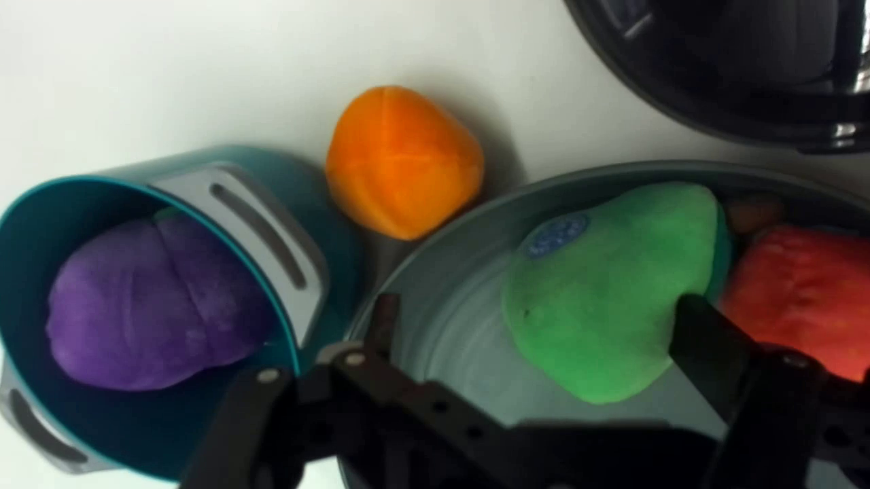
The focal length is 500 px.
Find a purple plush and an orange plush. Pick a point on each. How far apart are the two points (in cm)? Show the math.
Purple plush: pixel (156, 305), depth ≈ 17.4 cm
Orange plush: pixel (400, 162), depth ≈ 16.2 cm
Offset in the image plane ≈ 9.8 cm
Depth offset = 17.4 - 16.2 = 1.2 cm
Total distance = √(offset in the image plane² + depth offset²) = √(9.8² + 1.2²) = 9.9 cm
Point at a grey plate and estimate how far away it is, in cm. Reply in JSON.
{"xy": [455, 327], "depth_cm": 22.0}
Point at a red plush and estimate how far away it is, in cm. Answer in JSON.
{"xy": [809, 298], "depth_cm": 14.5}
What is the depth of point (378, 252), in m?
0.219
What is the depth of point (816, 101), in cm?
9.5
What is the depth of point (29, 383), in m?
0.181
